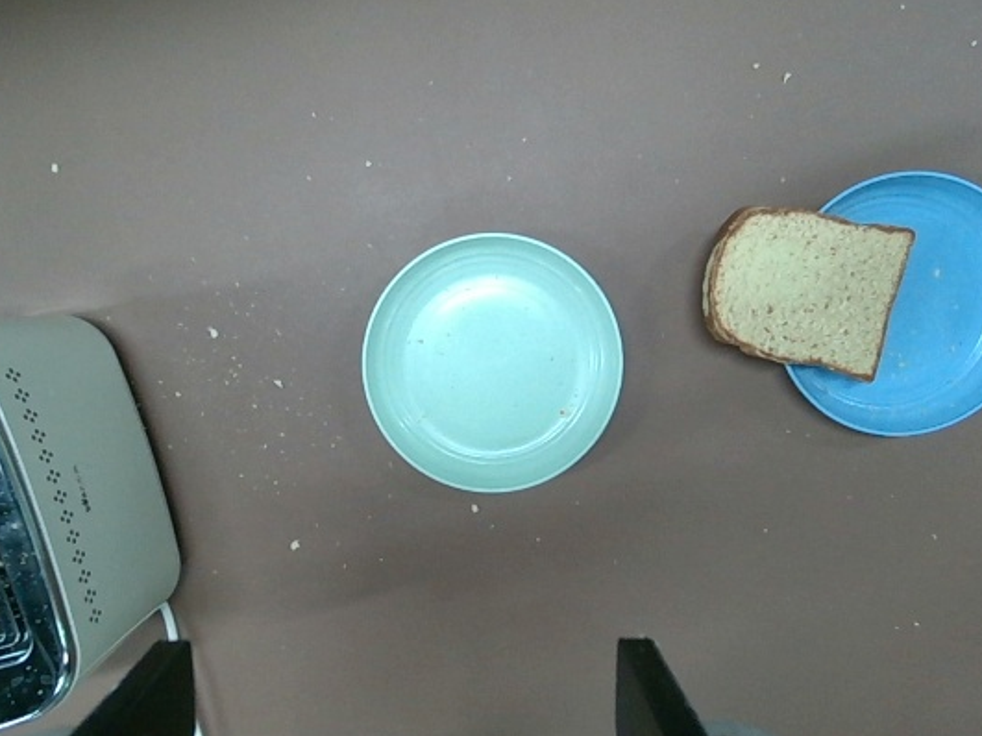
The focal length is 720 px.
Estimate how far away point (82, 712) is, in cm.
60.7
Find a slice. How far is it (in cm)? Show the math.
Location: (803, 282)
Edge pixels: (707, 265), (893, 306)
Apparent size = √((893 − 707)² + (306 − 265)²) = 190 px
Physical size ≈ 14.2 cm
Distance = focal length × physical size / apparent size = 720 × 14.2 / 190 = 53.8 cm
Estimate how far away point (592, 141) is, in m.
0.549
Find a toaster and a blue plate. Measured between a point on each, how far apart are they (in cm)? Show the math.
Toaster: pixel (6, 452), depth ≈ 40.5 cm
Blue plate: pixel (962, 317), depth ≈ 54.8 cm
Difference across the image ≈ 65.3 cm
Depth difference = 54.8 − 40.5 = 14.3 cm
Straight-line distance = √(difference across the image² + depth difference²) = √(65.3² + 14.3²) = 66.8 cm
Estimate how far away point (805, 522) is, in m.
0.576
